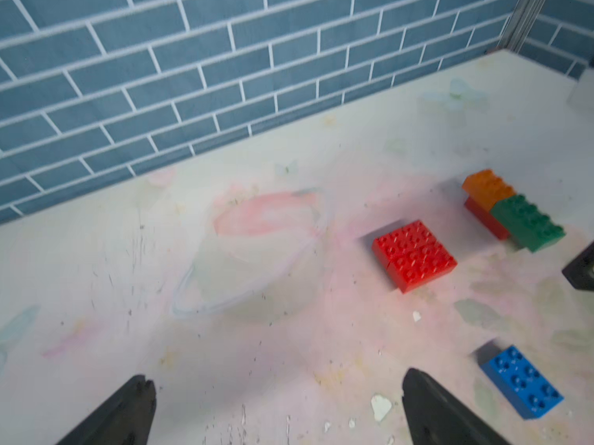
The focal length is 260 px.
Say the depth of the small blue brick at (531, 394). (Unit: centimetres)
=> About 22.9 centimetres
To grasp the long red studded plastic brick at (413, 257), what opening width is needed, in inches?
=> About 2.6 inches
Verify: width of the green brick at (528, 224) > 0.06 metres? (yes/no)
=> No
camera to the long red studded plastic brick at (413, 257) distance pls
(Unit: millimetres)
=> About 299 millimetres
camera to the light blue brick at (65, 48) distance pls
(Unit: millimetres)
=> About 355 millimetres
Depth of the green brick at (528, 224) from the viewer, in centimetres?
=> About 29.5 centimetres
